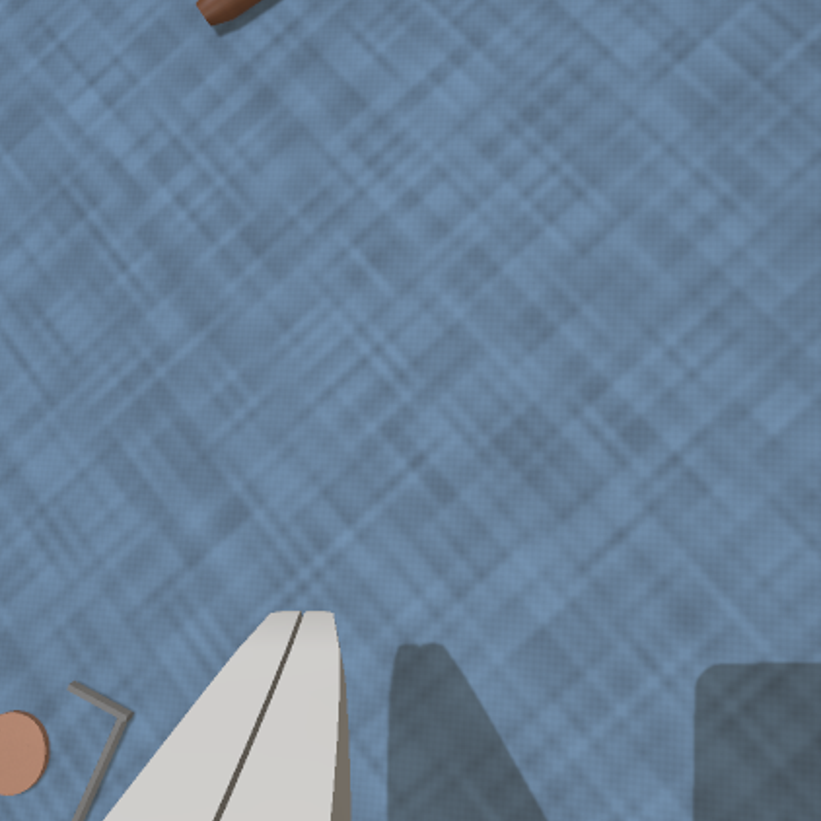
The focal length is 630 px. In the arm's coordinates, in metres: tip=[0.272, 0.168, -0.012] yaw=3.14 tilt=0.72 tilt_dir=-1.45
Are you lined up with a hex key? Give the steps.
Hex key: pixel (94, 779)
Spot straight below the gripper: (379, 584)
Gap right in the image ≈ -0.077 m
Gap up in the image ≈ -0.050 m
Image right, in the arm's axes = (cos(yaw), sin(yaw)) = (cos(3.14), sin(3.14)) = (-1.000, 0.002)
Image up, in the arm's axes = (-sin(yaw), cos(yaw)) = (-0.002, -1.000)
Move = gap right * image right + gap up * image up = -0.077 * (-1.000, 0.002) + (-0.050) * (-0.002, -1.000) = (0.077, 0.050) m
Target = tip + move = (0.272, 0.168) + (0.077, 0.050) = (0.349, 0.218) m
Length of the move = sqrt(0.077^2 + 0.050^2) = 0.092 m
Lined up (within 0.02 m)? 0.092 >= 0.02, so no
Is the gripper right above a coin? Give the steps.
Coin: pixel (12, 753)
Spot straight below the gripper: (379, 584)
Gap right in the image ≈ -0.103 m
Gap up in the image ≈ -0.045 m
Image right, in the arm's axes = (cos(yaw), sin(yaw)) = (cos(3.14), sin(3.14)) = (-1.000, 0.002)
Image up, in the arm's axes = (-sin(yaw), cos(yaw)) = (-0.002, -1.000)
Move = gap right * image right + gap up * image up = -0.103 * (-1.000, 0.002) + (-0.045) * (-0.002, -1.000) = (0.103, 0.045) m
Target = tip + move = (0.272, 0.168) + (0.103, 0.045) = (0.375, 0.213) m
Length of the move = sqrt(0.103^2 + 0.045^2) = 0.112 m
Lined up (within 0.02 m)? 0.112 >= 0.02, so no
